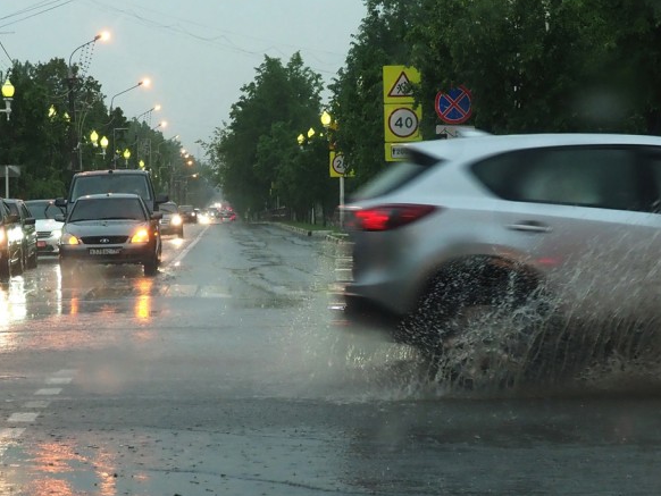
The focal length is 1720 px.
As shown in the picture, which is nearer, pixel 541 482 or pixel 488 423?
pixel 541 482

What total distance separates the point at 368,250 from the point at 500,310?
3.61ft

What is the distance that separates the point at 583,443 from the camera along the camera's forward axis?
9.65 metres

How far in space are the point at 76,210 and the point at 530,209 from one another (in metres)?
23.4

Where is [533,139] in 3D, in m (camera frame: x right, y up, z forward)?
(1.50, 0.81, 12.78)

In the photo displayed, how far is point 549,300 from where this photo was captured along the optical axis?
1205 centimetres

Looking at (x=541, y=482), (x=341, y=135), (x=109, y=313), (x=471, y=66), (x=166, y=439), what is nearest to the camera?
(x=541, y=482)

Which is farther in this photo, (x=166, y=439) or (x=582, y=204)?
(x=582, y=204)

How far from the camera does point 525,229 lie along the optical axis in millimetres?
12113

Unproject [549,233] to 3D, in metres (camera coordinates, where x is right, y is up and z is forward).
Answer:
(1.53, 0.10, 12.11)

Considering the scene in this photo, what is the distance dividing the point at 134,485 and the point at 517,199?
4856 mm

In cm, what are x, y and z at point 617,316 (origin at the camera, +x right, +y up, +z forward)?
(201, -48, 1207)

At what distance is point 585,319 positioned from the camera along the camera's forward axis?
39.7 feet

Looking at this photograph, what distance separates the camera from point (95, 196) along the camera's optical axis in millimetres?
34938

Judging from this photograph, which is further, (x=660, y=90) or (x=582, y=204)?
(x=660, y=90)

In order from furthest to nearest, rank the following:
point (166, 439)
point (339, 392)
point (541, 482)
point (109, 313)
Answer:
point (109, 313) → point (339, 392) → point (166, 439) → point (541, 482)

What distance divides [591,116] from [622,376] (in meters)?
22.5

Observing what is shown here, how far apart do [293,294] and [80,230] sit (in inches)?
390

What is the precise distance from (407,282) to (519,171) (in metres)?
1.16

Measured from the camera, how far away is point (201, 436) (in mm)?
9986

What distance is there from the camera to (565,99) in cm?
3387

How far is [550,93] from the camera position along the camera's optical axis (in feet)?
110

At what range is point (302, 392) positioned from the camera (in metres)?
12.2
